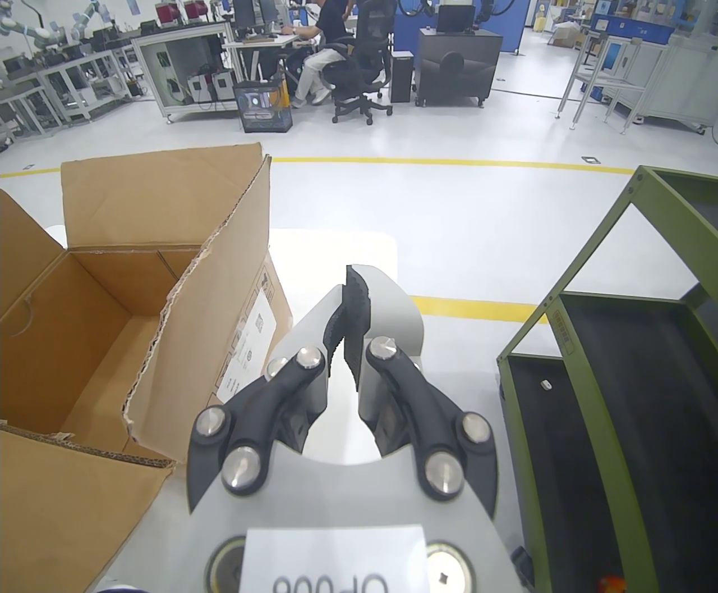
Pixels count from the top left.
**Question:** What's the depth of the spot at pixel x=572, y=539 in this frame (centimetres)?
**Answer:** Looks like 58.6 centimetres.

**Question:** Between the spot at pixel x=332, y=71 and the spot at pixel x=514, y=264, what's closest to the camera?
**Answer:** The nearer one is the spot at pixel x=514, y=264.

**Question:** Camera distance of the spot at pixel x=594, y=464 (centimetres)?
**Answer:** Maybe 68.7 centimetres.

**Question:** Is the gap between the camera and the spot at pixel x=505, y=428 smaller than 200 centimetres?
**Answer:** Yes

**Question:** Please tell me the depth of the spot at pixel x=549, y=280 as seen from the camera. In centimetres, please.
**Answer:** I'd say 125.7 centimetres.

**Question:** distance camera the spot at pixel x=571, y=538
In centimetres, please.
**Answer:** 58.7 centimetres from the camera.

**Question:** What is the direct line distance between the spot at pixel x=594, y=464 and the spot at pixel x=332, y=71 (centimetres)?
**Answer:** About 349.6 centimetres, straight-line.

